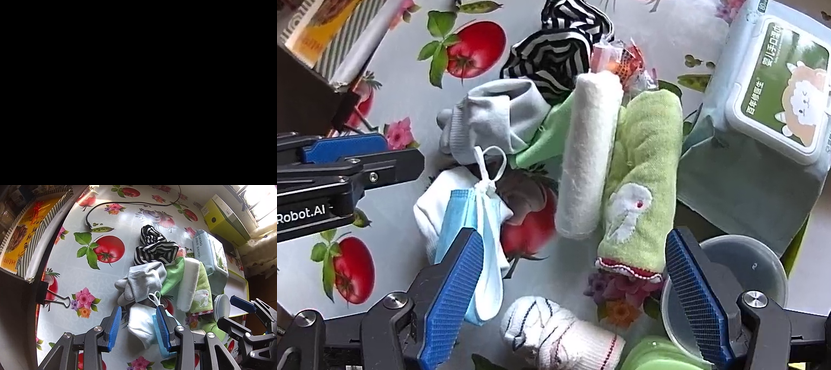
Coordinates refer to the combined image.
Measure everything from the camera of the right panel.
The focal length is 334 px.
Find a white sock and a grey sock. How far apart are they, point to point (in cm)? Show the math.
White sock: pixel (431, 206), depth ≈ 22.5 cm
Grey sock: pixel (491, 113), depth ≈ 22.8 cm
Offset across the image ≈ 8.1 cm
Depth offset = 22.8 − 22.5 = 0.3 cm
Distance = √(offset across the image² + depth offset²) = √(8.1² + 0.3²) = 8.1 cm
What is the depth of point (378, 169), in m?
0.149
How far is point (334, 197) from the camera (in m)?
0.108
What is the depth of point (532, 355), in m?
0.174
